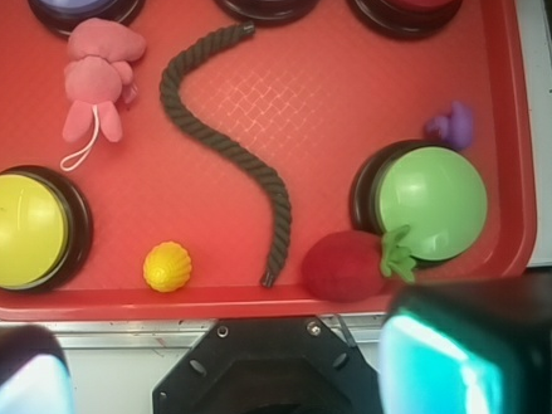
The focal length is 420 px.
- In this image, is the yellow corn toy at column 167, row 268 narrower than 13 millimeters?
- No
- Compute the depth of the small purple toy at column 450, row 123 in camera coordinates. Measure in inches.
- 10.6 inches
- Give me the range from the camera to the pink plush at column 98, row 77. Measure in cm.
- 25.6 centimeters
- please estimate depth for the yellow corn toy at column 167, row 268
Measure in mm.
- 255 millimeters
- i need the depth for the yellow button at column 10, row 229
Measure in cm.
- 25.0 centimeters
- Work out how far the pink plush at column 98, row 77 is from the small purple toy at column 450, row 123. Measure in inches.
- 9.0 inches
